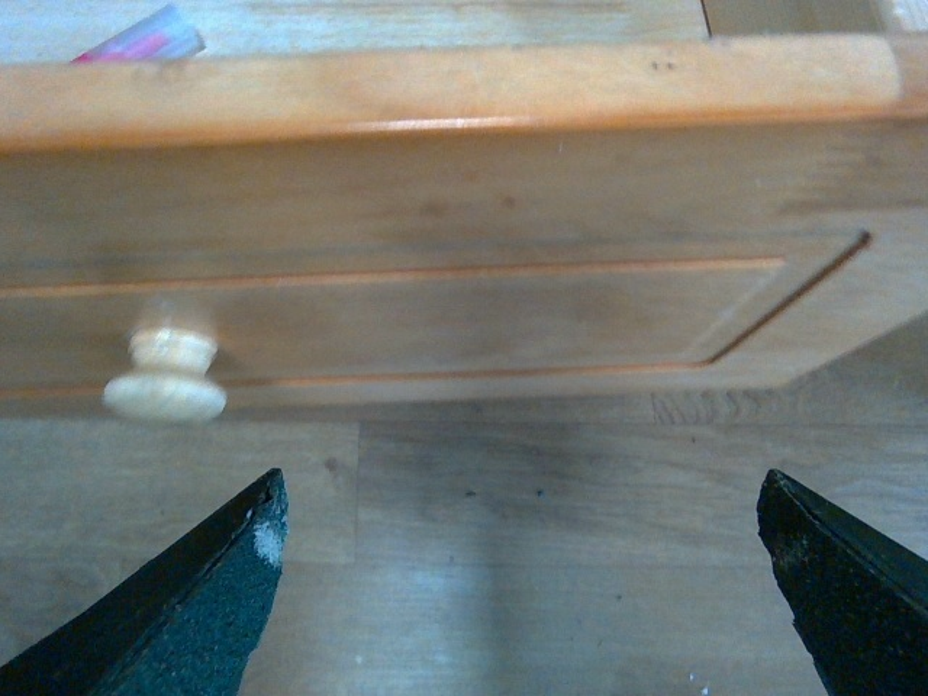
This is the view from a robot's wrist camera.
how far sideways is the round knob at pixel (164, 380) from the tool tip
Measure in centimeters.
7.4 centimeters to the left

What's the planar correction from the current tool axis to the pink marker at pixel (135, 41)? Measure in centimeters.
12.4 centimeters to the left / 6.5 centimeters up

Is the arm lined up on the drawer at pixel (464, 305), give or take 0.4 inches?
no

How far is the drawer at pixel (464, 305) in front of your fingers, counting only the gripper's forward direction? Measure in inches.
1.3 inches

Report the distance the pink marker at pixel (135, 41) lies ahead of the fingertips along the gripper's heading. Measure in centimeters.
15.3 centimeters

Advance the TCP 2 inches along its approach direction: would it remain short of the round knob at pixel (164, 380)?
no

